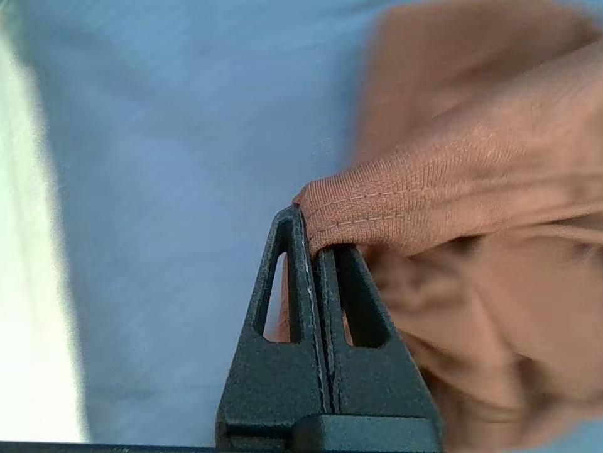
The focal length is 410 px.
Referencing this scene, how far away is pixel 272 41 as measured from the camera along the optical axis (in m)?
0.225

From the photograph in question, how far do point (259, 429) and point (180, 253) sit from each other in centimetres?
16.1

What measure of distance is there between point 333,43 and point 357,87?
29mm

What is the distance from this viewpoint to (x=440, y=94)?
0.222m

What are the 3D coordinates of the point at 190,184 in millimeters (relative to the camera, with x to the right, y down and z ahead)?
(-60, -23, 215)

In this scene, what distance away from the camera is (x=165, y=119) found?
0.213m

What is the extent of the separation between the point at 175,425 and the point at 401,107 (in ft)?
0.695

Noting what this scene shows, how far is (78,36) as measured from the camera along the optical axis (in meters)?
0.213

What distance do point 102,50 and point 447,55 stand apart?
0.186 meters

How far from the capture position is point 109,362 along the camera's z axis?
21.9cm

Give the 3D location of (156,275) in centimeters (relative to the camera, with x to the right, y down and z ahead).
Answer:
(-7.9, 2.7, 21.4)

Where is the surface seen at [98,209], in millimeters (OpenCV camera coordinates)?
(-109, -9, 210)

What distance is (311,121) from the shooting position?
22.3 centimetres

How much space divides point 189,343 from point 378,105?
0.540 feet

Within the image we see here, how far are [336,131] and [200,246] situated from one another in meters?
0.097

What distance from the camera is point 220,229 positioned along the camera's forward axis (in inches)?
8.56

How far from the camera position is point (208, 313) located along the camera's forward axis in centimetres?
21.8

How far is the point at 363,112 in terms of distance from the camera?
226mm
